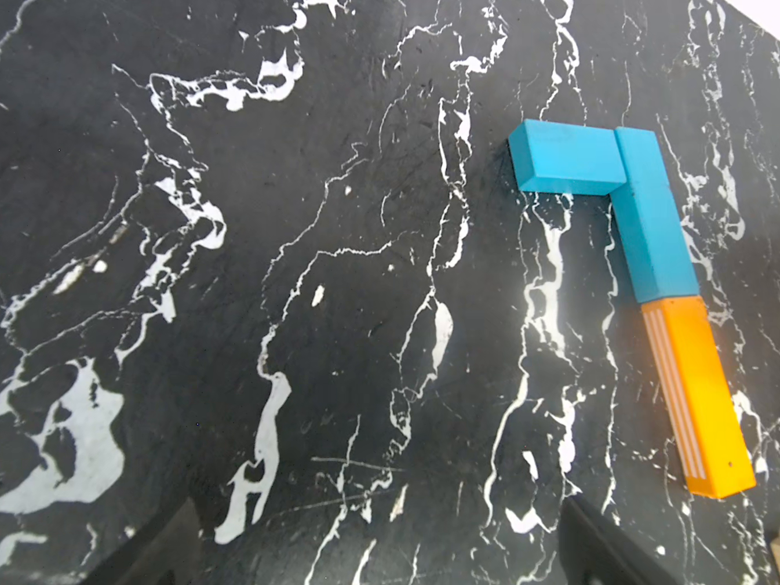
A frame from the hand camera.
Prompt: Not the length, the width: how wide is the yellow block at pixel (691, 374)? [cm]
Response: 3.1cm

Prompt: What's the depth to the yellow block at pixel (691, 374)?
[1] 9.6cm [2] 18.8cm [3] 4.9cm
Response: 2

